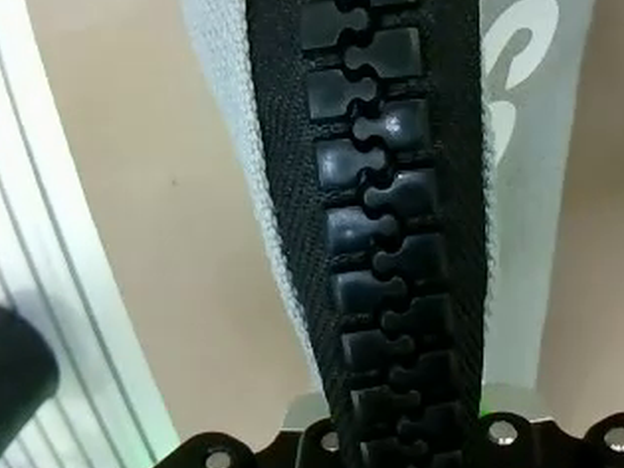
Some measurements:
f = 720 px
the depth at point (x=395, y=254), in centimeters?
7.9cm

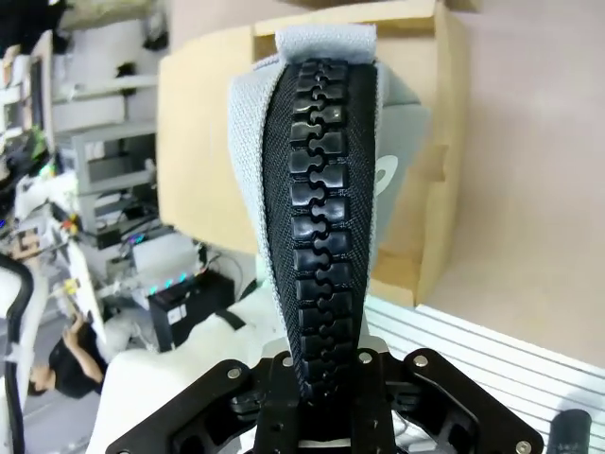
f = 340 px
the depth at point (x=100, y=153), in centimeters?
232.2cm

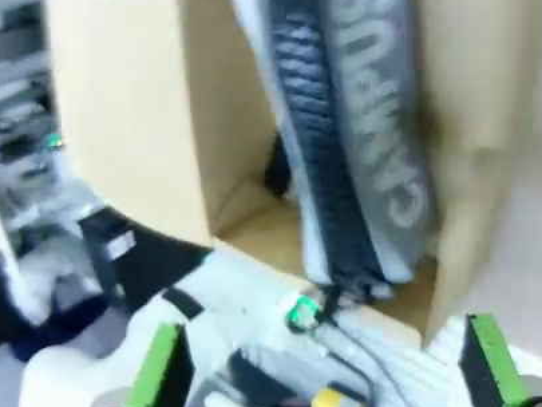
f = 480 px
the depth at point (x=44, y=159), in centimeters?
198.8cm

